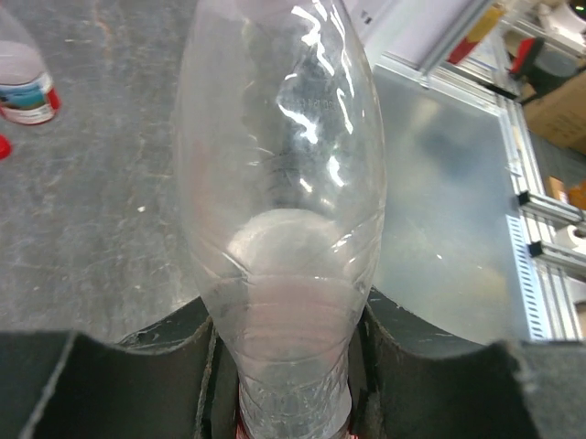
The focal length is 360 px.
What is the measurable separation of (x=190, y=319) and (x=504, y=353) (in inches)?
2.71

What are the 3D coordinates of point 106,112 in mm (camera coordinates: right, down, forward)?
(-259, -145, 480)

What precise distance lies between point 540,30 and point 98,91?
4.206 feet

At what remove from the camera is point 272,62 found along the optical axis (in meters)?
0.07

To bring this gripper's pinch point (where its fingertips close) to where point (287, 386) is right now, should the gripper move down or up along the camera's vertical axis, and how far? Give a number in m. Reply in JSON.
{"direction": "down", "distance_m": 0.018}

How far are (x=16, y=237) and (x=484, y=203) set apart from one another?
2.384 ft

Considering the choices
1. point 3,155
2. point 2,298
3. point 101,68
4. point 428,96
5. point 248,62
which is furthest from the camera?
point 428,96

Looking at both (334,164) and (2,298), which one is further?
(2,298)

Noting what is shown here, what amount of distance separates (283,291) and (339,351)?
0.02m

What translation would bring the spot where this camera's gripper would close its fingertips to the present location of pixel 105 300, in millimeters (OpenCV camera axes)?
(-206, 67, 235)

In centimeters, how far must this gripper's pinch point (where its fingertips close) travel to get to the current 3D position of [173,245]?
32.4

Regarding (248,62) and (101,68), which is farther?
(101,68)

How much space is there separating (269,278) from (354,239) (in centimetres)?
2.1

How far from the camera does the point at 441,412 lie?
0.05 m

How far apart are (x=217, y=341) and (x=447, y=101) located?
0.84 meters

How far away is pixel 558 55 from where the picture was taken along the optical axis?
1299 millimetres

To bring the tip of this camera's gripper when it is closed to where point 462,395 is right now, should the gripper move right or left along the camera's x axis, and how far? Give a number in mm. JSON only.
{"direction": "right", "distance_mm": 23}

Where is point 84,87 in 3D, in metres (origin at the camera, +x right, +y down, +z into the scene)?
(-0.292, -0.182, 0.485)

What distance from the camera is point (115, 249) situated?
0.41m

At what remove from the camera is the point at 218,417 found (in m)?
0.08

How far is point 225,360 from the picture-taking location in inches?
3.63

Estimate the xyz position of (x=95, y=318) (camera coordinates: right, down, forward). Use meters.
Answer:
(-0.213, 0.103, 0.373)

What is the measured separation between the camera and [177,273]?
42.4cm

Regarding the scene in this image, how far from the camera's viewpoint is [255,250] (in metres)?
0.07

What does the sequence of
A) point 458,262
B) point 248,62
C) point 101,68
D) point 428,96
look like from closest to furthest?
point 248,62
point 101,68
point 458,262
point 428,96

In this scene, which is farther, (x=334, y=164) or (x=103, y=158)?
(x=103, y=158)

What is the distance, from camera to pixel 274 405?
0.08 metres
